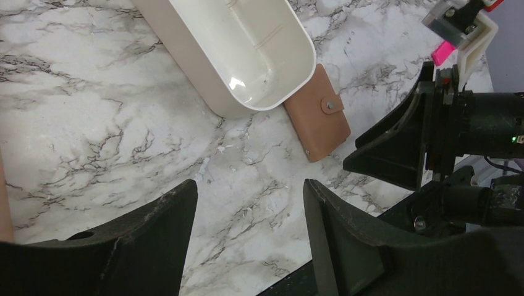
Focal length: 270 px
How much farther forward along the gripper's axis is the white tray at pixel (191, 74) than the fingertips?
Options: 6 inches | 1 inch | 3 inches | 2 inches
6 inches
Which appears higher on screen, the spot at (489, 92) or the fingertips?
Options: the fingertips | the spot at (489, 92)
the spot at (489, 92)
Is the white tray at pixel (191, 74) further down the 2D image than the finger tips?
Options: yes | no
no
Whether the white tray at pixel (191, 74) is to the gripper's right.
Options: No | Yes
No
